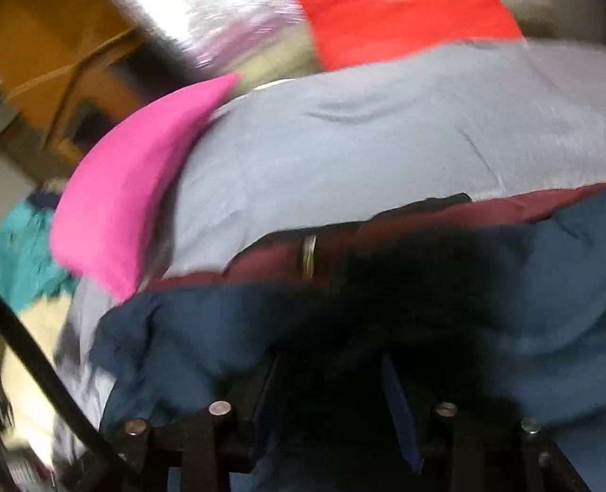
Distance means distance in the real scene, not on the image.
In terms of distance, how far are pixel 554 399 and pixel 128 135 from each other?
0.568 m

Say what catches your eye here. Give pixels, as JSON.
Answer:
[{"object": "maroon band", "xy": [420, 224]}]

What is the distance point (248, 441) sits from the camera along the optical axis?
0.059 meters

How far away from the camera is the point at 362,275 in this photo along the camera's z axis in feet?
0.382

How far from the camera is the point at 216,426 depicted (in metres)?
0.060

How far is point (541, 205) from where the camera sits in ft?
0.363

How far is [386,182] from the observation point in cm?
25.5

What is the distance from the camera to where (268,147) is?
0.385 m

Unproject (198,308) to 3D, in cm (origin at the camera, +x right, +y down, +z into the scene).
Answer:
(-5.2, 2.9, 13.5)

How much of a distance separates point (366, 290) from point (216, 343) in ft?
0.233

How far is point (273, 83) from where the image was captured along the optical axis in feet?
1.567

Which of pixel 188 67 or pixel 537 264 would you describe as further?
pixel 188 67

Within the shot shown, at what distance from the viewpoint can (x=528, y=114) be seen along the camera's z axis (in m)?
0.199

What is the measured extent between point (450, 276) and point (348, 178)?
202mm

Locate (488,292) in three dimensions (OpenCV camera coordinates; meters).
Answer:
(0.075, 0.017, 0.099)

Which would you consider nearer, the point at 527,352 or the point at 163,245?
the point at 527,352

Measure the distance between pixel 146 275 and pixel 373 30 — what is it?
1.885ft

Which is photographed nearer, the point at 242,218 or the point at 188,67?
the point at 242,218
